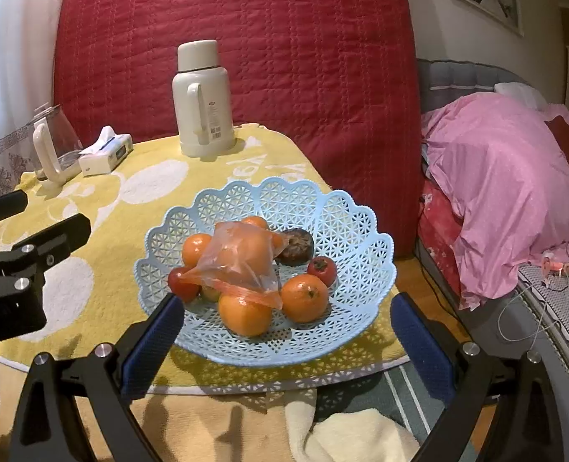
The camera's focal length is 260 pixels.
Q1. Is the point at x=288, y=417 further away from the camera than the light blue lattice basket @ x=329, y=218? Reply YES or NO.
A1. NO

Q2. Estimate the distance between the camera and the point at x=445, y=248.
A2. 97.6 centimetres

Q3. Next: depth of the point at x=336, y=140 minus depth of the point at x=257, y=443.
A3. 88.5 centimetres

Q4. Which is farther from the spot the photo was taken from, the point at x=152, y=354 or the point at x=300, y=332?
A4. the point at x=300, y=332

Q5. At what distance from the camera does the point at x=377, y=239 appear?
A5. 21.8 centimetres

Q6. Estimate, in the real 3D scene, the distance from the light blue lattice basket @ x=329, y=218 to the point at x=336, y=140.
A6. 83.5 centimetres

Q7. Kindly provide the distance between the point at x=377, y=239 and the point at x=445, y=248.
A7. 98.6 centimetres

